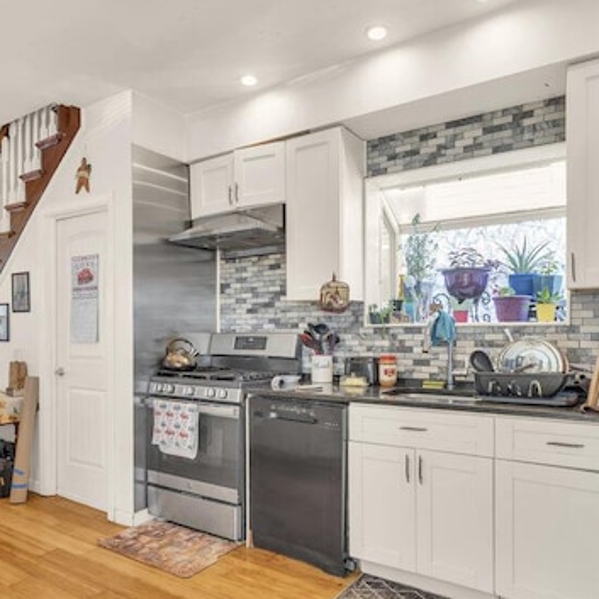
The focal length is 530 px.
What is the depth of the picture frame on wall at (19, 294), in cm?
406.2
